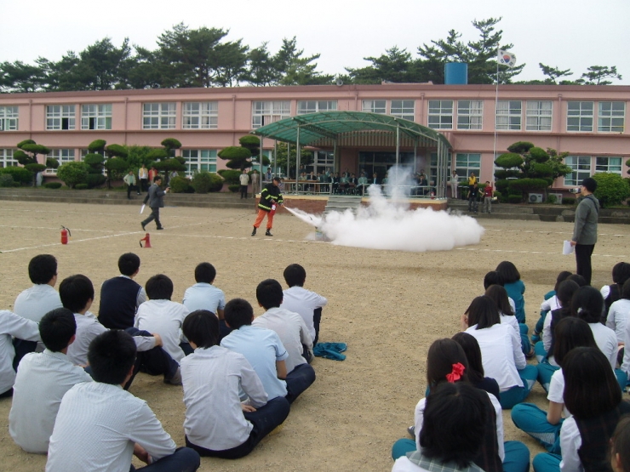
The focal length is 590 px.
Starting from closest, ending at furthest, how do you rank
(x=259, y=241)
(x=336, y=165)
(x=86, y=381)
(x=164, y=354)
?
1. (x=86, y=381)
2. (x=164, y=354)
3. (x=259, y=241)
4. (x=336, y=165)

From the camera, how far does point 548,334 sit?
19.0 ft

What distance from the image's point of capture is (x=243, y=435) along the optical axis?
410 cm

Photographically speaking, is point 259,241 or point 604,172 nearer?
point 259,241

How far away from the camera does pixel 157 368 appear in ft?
18.1

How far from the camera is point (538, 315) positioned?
8.55 meters

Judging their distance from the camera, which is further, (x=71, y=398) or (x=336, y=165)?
(x=336, y=165)

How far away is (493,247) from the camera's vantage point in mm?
16047

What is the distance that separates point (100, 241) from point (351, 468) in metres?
12.8

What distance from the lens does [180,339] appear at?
5.74 metres

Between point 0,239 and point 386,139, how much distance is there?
72.3ft

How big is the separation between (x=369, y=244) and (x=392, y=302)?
6826 mm

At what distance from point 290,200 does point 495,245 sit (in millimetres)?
13047

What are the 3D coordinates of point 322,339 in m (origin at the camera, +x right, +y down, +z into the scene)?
(0.09, 1.25, 7.11)

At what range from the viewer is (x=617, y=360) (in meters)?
5.62

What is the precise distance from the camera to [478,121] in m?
35.1

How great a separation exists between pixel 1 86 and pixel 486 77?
48960 mm

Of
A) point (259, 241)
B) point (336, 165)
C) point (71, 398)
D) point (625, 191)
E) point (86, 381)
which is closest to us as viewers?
point (71, 398)

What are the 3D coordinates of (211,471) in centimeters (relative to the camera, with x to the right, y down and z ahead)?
(-69, 158, 398)

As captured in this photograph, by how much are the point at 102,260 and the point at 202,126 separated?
28.9 m

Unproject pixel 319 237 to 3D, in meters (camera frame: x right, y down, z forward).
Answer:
(0.14, 0.05, 17.22)

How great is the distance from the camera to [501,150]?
1371 inches

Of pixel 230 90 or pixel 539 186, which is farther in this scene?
pixel 230 90
